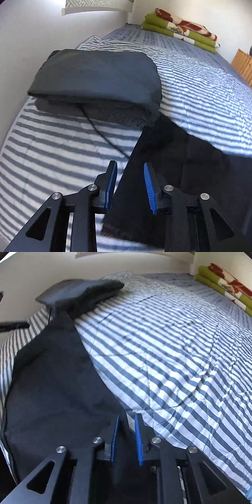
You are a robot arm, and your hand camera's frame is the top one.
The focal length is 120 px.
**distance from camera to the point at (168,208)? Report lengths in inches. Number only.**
2.3

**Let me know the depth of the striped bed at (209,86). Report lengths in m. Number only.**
0.370

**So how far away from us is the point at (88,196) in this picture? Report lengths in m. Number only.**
0.065

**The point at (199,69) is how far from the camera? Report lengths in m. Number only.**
0.467

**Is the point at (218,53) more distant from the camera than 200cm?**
no

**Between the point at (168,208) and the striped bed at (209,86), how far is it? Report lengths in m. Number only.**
0.468

